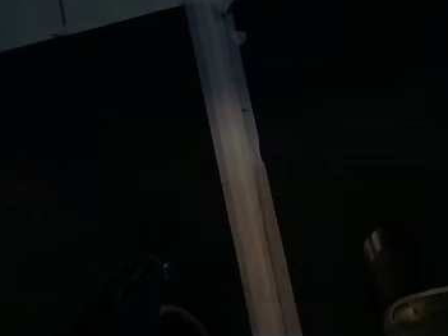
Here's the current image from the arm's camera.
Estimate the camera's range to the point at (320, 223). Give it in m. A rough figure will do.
0.65 meters
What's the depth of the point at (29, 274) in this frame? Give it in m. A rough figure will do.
0.74 meters
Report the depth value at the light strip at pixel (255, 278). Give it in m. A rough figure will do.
0.67 meters
